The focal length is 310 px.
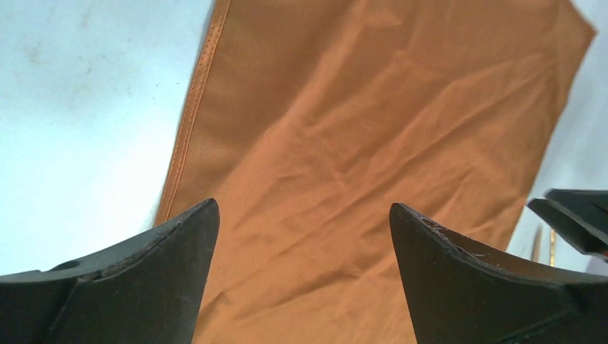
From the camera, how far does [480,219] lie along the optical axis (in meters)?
0.40

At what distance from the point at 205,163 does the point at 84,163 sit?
67 millimetres

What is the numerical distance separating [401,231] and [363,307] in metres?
0.23

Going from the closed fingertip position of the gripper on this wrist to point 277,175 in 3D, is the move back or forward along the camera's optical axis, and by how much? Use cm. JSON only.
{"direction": "forward", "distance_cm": 8.8}

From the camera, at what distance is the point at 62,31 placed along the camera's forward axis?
6.16 inches

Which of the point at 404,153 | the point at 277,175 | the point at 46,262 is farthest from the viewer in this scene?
the point at 404,153

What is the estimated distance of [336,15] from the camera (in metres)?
0.23

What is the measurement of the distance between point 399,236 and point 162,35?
171mm

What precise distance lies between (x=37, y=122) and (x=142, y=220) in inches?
3.01

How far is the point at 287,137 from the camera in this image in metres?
0.23

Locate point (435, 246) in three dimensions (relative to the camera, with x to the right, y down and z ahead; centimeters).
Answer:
(4.1, 2.3, 9.7)

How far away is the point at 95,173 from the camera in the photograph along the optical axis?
0.583 feet

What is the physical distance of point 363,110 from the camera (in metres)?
0.27

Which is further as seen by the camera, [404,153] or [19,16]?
[404,153]

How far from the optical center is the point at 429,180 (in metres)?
0.33

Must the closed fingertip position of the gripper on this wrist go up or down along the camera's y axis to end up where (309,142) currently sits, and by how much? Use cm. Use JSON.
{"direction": "up", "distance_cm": 4.2}

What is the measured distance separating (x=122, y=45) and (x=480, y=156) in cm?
37.1

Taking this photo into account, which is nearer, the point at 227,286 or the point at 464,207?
the point at 227,286

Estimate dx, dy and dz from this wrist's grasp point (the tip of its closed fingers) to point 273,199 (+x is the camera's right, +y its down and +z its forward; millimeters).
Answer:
(-23, 3, 91)

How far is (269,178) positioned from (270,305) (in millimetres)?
113

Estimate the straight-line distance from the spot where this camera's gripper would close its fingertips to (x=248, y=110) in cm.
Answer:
9.7

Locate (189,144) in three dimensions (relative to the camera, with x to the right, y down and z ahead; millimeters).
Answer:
(-75, -19, 200)

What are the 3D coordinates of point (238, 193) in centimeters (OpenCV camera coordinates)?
(-4.9, 1.4, 22.4)

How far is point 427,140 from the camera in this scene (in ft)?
1.03

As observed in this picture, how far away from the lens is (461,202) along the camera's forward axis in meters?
0.37

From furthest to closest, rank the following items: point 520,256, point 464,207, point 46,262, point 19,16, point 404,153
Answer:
1. point 520,256
2. point 464,207
3. point 404,153
4. point 46,262
5. point 19,16

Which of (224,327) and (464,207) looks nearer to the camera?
(224,327)
